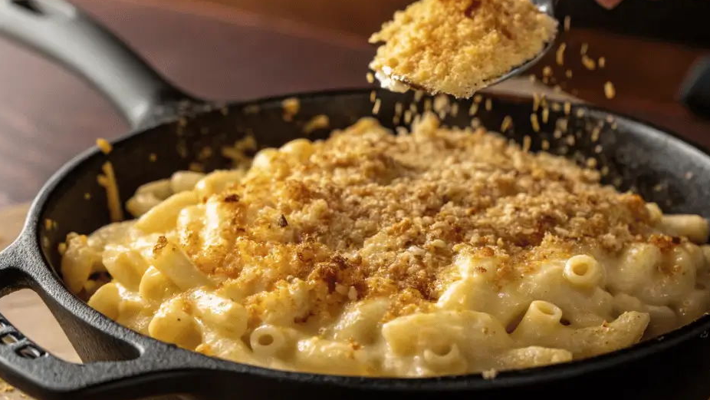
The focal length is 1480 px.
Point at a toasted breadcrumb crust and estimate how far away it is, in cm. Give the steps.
Location: (402, 216)
Endpoints: (179, 235), (635, 194)
Span in the image = sqrt((635 - 179)**2 + (235 - 194)**2) = 458 px
Physical span ~ 16.0 cm
Distance = focal length * physical span / span in the image = 1480 * 16.0 / 458 = 51.7 cm
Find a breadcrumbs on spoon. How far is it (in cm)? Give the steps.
Location: (459, 39)
Endpoints: (370, 63), (549, 17)
Span in the image = sqrt((549 - 370)**2 + (63 - 17)**2) = 185 px
Physical span ~ 6.6 cm
Distance = focal length * physical span / span in the image = 1480 * 6.6 / 185 = 52.8 cm
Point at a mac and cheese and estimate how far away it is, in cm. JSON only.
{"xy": [397, 259], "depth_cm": 49.3}
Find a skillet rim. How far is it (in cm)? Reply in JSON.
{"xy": [447, 381], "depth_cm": 41.7}
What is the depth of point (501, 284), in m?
0.49
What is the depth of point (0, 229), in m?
0.62
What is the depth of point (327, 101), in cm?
63.1
